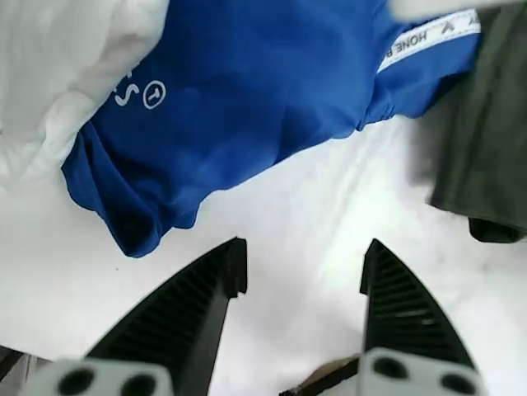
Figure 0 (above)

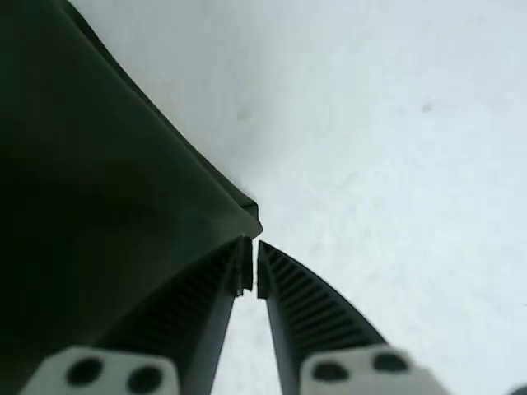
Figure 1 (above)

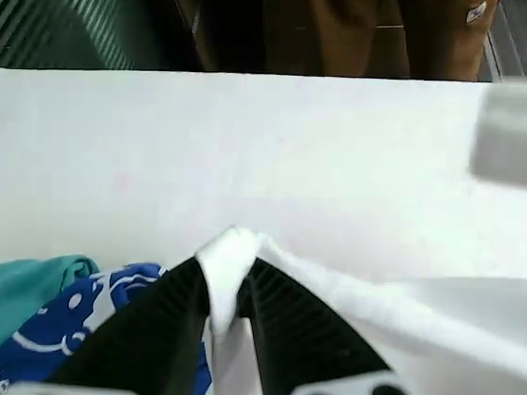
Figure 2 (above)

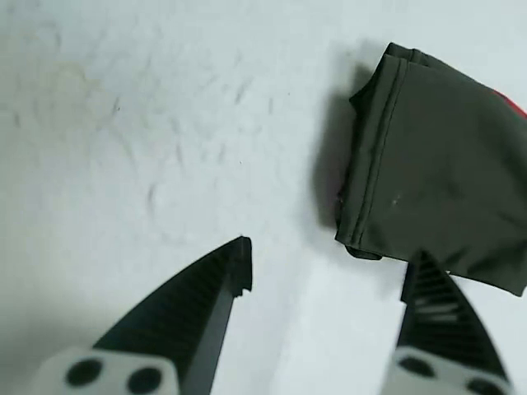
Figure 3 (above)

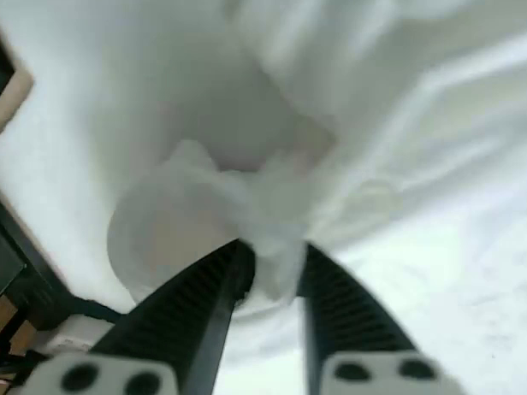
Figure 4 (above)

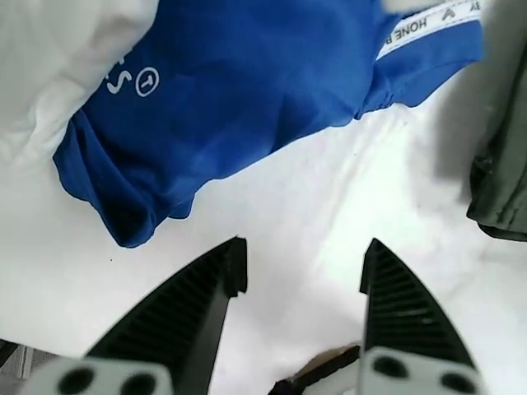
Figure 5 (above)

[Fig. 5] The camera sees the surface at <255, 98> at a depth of 14.7 centimetres.
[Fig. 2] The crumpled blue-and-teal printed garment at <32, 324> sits 33.3 centimetres from the camera.
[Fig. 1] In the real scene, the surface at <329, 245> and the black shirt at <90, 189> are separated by 10.0 centimetres, point to point.
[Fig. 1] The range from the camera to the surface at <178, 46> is 14.0 centimetres.
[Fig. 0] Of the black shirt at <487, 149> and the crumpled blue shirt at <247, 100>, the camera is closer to the crumpled blue shirt.
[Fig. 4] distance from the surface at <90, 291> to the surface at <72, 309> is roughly 2.4 centimetres
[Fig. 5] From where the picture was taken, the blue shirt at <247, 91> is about 14.7 centimetres away.
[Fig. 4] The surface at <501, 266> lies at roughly 17.6 centimetres from the camera.
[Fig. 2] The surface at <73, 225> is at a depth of 42.8 centimetres.
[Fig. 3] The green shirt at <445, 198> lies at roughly 27.3 centimetres from the camera.
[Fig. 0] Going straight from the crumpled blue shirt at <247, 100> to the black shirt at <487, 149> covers 12.7 centimetres.
